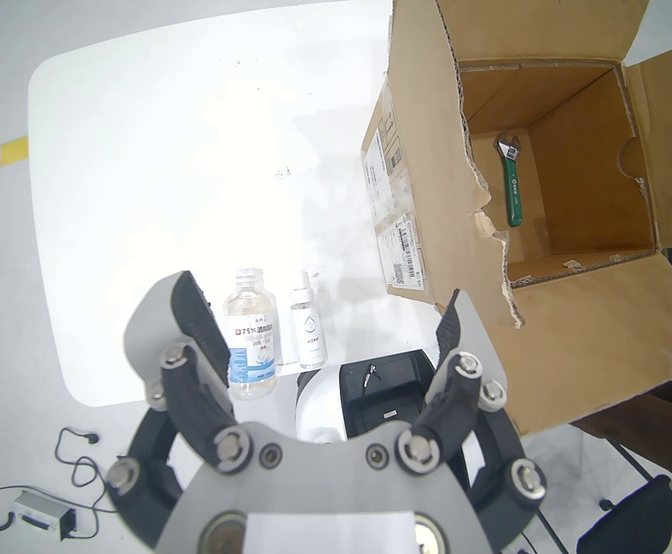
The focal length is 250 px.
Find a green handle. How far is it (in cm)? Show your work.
Position in the image: (514, 210)
Edge pixels: (510, 159), (515, 226)
Size in the image = √((515 − 510)² + (226 − 159)²) = 67 px
Physical size ≈ 11.0 cm
Distance from the camera = focal length × physical size ÷ size in the image = 250 × 11.0 ÷ 67 = 41.0 cm
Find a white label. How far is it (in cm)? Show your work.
Position in the image: (248, 335)
Edge pixels: (247, 315), (251, 382)
Size in the image = √((251 − 247)² + (382 − 315)²) = 67 px
Physical size ≈ 8.8 cm
Distance from the camera = focal length × physical size ÷ size in the image = 250 × 8.8 ÷ 67 = 32.8 cm
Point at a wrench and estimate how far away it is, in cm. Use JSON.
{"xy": [510, 150], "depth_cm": 39.1}
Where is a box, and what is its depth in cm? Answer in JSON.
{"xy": [535, 70], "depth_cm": 25.3}
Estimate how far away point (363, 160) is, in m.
0.39
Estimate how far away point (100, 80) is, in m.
0.37
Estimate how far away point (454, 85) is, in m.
0.13
